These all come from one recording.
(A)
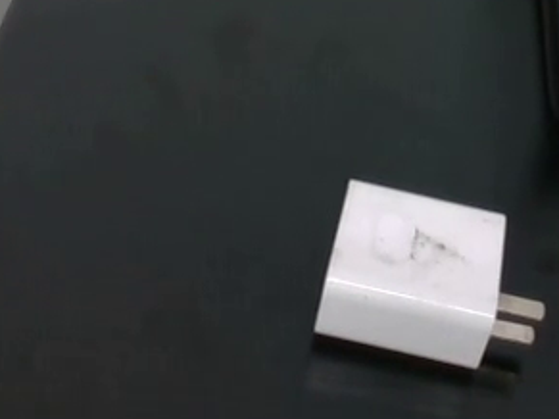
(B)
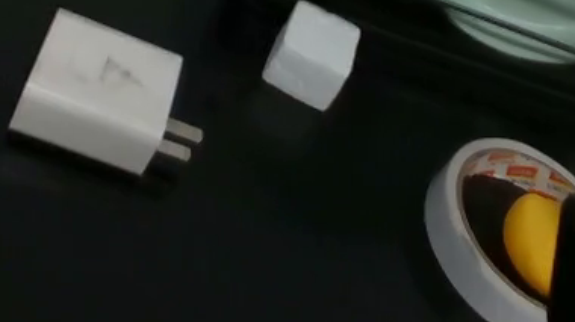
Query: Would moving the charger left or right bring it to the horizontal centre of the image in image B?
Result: right
